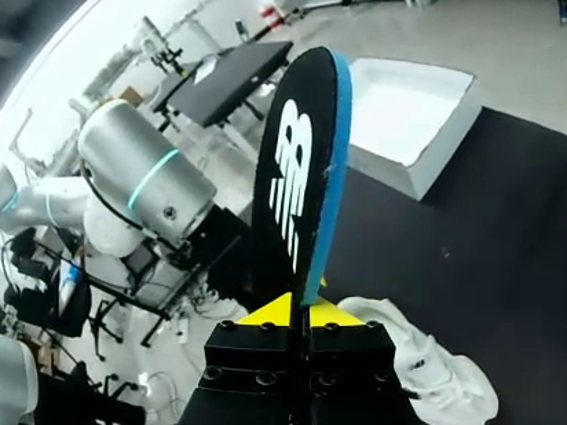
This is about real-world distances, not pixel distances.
Compute the norm of the vector from point x=262, y=410 to point x=214, y=156.
=> 296.9 cm
Figure out the depth difference between point x=417, y=246 and the closer point x=262, y=410
=> 41.5 cm
depth from camera for point x=123, y=226
=> 31.5 cm
How far does the camera sit from point x=84, y=65?
=> 312.8 cm
Point x=120, y=112 further away than point x=214, y=156?
=> no
Camera distance of point x=236, y=102?
=> 145.9 cm
Report the point-to-point distance between point x=236, y=102 and point x=123, y=226.
=> 129.4 cm
